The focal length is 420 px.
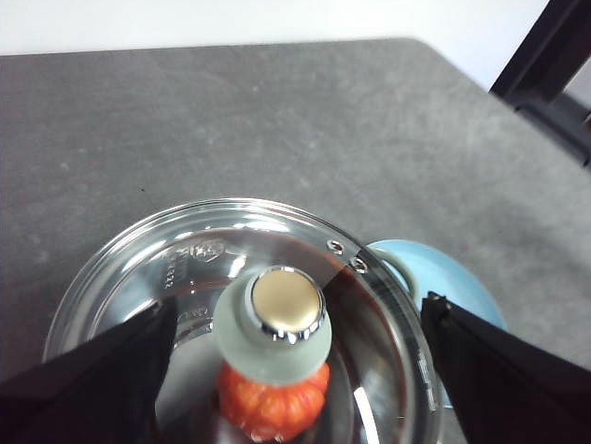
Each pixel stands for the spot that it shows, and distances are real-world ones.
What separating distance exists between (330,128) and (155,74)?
0.285 metres

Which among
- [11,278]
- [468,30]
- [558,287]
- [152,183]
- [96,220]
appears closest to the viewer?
[11,278]

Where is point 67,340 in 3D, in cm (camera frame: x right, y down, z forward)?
(-12.8, 6.7, 24.2)

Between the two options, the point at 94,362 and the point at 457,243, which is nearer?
the point at 94,362

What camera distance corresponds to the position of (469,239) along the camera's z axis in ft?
1.999

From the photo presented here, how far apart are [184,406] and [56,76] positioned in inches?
19.10

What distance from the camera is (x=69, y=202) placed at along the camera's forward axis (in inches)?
18.15

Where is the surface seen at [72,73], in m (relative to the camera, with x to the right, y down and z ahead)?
(-0.313, -0.208, 0.602)

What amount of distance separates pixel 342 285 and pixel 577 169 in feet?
2.421

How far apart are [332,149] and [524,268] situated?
32.8cm

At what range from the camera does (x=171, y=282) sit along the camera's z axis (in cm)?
31.7

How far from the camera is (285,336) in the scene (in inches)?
8.60

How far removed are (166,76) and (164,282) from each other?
0.452 m

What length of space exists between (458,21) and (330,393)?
1.037 metres

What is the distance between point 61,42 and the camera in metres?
0.614

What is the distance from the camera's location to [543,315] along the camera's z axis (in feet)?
1.812

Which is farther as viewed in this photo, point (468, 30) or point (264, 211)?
point (468, 30)

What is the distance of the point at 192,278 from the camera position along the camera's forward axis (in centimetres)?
33.2

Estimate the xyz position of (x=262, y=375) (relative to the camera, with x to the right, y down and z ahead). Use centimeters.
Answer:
(-1.7, 8.2, 22.6)

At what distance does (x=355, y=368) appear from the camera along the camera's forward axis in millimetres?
353

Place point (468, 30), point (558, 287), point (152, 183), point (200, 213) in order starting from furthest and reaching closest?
1. point (468, 30)
2. point (558, 287)
3. point (152, 183)
4. point (200, 213)

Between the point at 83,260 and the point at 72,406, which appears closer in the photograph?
the point at 72,406

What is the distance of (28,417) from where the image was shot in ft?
0.229
